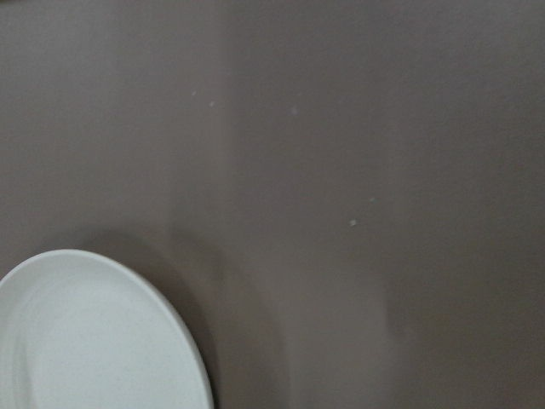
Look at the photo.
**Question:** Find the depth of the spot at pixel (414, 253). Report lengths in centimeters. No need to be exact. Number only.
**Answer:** 20

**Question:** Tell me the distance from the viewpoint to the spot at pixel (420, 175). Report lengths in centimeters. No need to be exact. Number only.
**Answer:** 20

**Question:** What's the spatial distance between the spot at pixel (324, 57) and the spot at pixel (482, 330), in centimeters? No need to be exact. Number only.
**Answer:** 16

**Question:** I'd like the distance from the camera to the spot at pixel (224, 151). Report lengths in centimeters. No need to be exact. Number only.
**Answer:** 24

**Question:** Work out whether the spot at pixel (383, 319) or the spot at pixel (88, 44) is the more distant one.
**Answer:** spot at pixel (88, 44)

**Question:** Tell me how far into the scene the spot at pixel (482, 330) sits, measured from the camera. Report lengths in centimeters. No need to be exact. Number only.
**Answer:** 19

